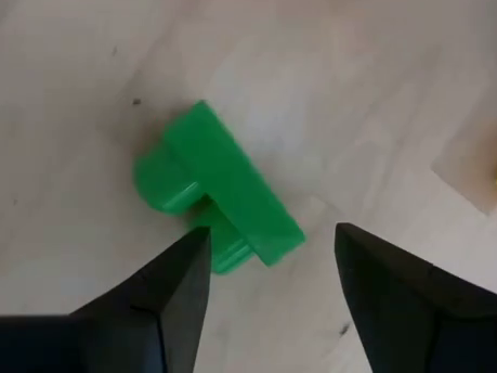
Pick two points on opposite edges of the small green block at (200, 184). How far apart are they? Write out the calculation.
Real size ≈ 5.3 cm
Opposite edges: (162, 133), (253, 255)
Apparent size = √((253 − 162)² + (255 − 133)²) = 152 px
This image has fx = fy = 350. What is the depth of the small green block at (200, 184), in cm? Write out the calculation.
Distance = focal length × real size / apparent size = 350 × 5.3 / 152 = 12.2 cm
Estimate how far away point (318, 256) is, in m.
0.166
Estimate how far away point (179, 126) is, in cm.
11.5
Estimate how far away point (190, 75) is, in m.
0.143
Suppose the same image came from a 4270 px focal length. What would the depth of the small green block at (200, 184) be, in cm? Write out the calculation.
Distance = focal length × real size / apparent size = 4270 × 5.3 / 152 = 148.9 cm
